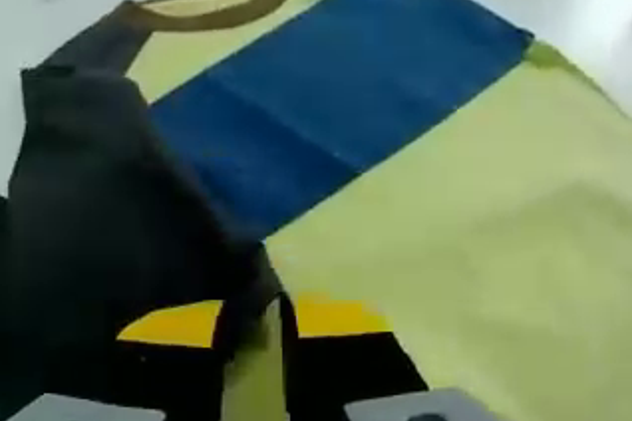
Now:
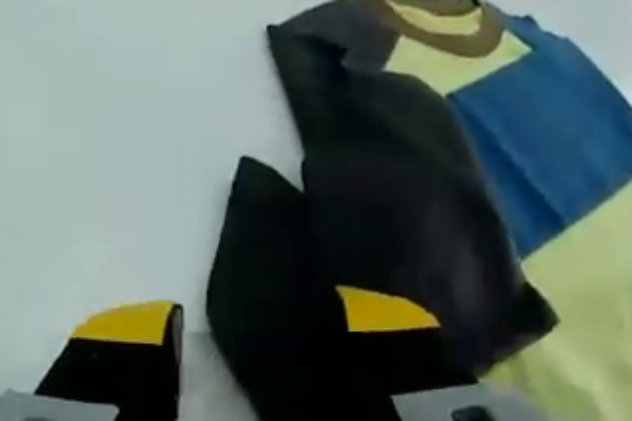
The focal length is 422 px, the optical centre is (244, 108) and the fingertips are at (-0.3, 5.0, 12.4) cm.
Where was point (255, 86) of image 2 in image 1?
[9, 126]
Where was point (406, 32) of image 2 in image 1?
[161, 27]
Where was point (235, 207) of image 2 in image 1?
out of view
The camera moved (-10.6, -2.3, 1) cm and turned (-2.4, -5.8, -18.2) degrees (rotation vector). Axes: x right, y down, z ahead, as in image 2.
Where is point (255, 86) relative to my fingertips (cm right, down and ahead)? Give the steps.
In image 1: (9, 126)
Lens distortion: too large to triangulate
Depth ≈ 19.8 cm
Right of the camera = (x - centre x) * depth / focal length = (255 - 244) * 19.8 / 422 = 0.5 cm
Down from the camera = (y - centre y) * depth / focal length = (86 - 108) * 19.8 / 422 = -1.0 cm
From the fingertips = (right, down, depth) - fingertips = (0.5, -1.0, 19.8) - (-0.3, 5.0, 12.4) = (0.8, -6.0, 7.4) cm
Would closing now pinch that exact spot? no
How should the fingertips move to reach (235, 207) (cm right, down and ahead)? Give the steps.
In image 1: out of view, so can't triangulate
Depth ≈ 14.5 cm
Right of the camera = (x - centre x) * depth / focal length = (235 - 244) * 14.5 / 422 = -0.3 cm
Down from the camera = (y - centre y) * depth / focal length = (207 - 108) * 14.5 / 422 = 3.4 cm
From the fingertips = (right, down, depth) - fingertips = (-0.3, 3.4, 14.5) - (-0.3, 5.0, 12.4) = (0.0, -1.6, 2.1) cm
Would closing now pinch that exact spot? no
